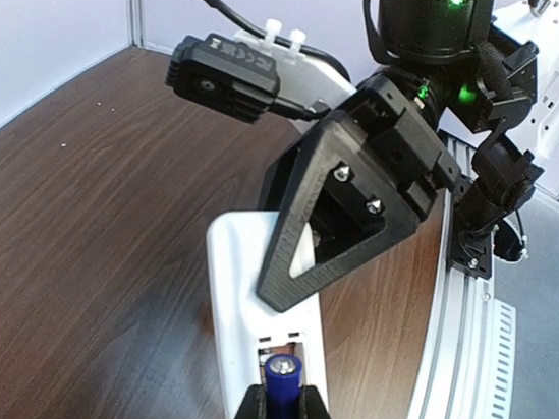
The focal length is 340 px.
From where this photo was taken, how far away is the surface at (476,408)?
0.276m
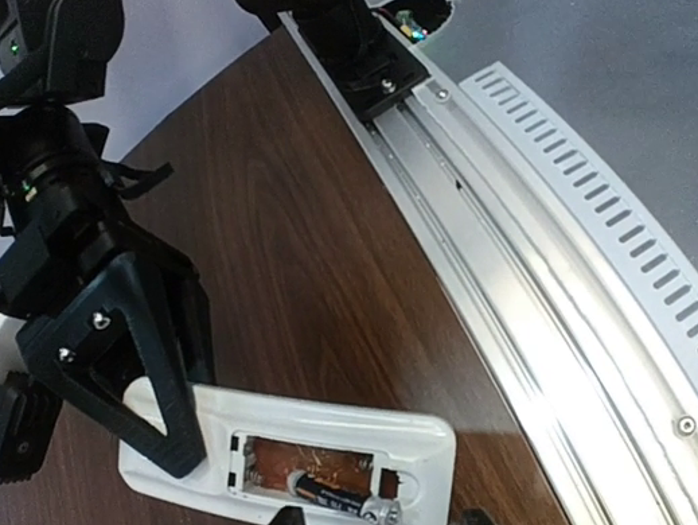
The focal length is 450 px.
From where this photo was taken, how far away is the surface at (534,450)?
0.205m
